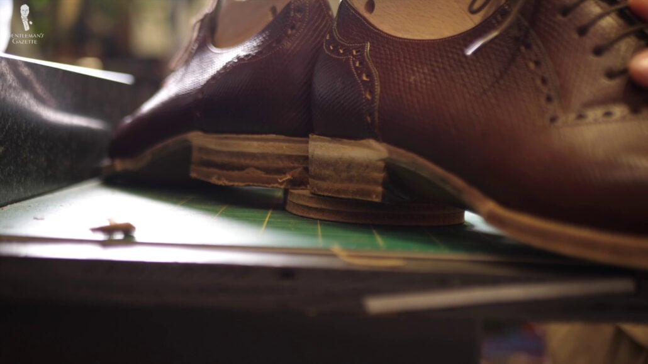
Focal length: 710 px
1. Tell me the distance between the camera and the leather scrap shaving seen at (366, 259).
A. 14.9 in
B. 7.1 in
A. 14.9 in
